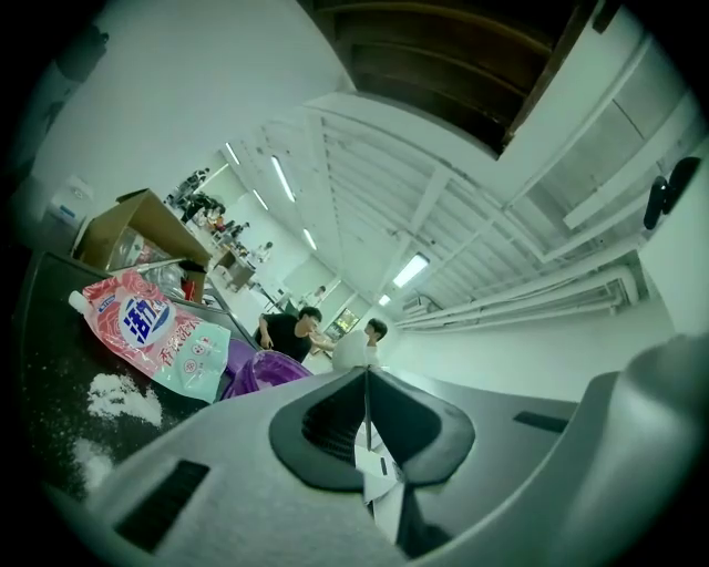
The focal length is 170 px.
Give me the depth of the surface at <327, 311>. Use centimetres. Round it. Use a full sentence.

The surface at <327, 311> has a depth from the camera of 520 centimetres.

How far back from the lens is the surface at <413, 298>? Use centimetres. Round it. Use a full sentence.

The depth of the surface at <413, 298> is 376 centimetres.

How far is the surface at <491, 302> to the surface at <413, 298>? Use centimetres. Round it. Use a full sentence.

distance from the surface at <491, 302> to the surface at <413, 298> is roughly 223 centimetres

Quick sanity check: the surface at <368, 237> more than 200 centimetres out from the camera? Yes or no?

yes

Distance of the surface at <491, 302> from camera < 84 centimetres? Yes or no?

no

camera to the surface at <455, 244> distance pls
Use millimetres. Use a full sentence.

The camera sees the surface at <455, 244> at a depth of 1833 millimetres.

